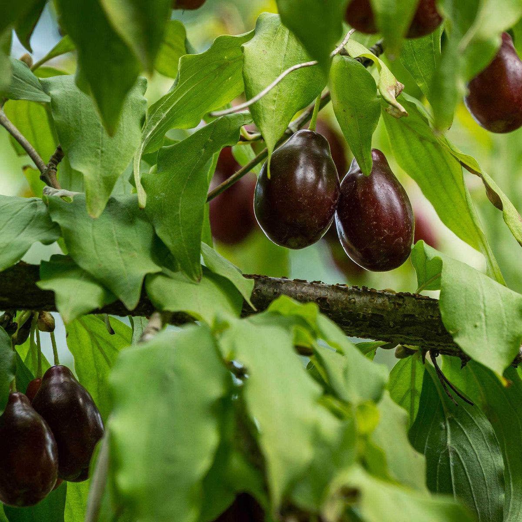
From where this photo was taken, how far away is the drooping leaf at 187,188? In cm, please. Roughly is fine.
About 20 centimetres
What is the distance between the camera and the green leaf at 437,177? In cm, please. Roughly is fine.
About 24 centimetres
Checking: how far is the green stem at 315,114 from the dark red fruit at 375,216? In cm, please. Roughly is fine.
About 3 centimetres
